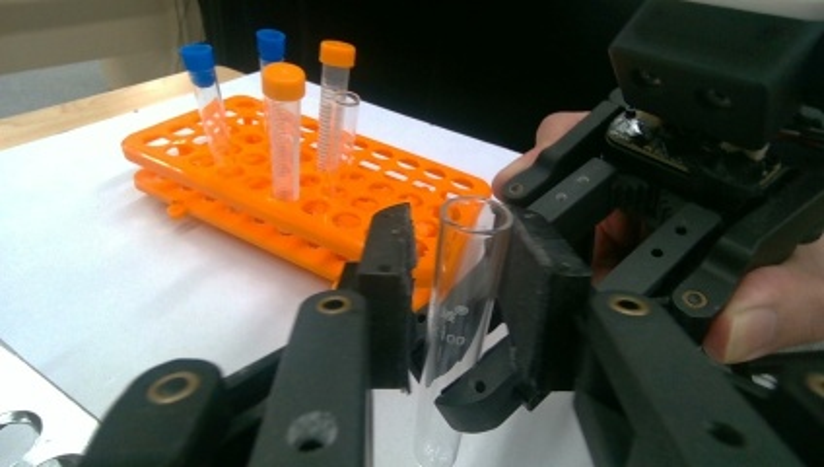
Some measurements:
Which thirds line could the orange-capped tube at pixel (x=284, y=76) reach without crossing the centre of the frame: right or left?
left
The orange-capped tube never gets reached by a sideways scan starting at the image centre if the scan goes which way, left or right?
right
